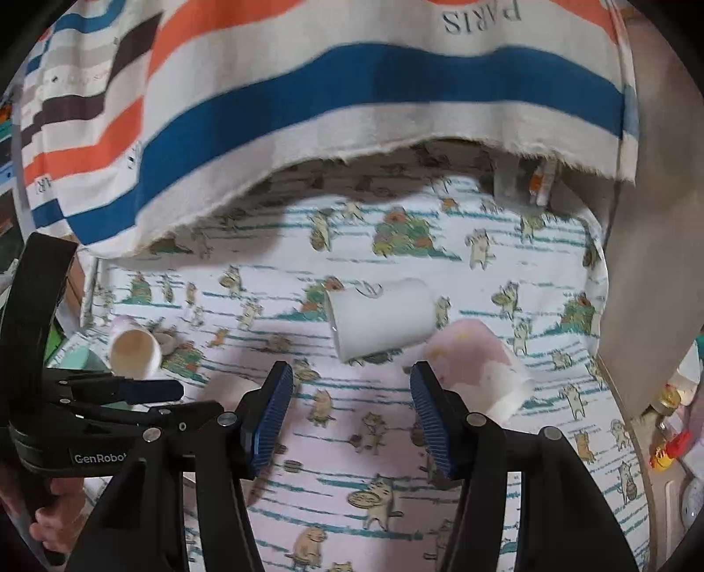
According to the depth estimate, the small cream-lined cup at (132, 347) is 29.0cm from the camera.
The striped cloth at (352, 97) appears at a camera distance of 18.7cm.
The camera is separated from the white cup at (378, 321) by 27.0cm.
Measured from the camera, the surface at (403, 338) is 28.5cm away.
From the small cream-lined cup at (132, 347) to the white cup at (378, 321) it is 34.9cm.
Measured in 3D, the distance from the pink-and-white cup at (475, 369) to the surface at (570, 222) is 26.0cm.
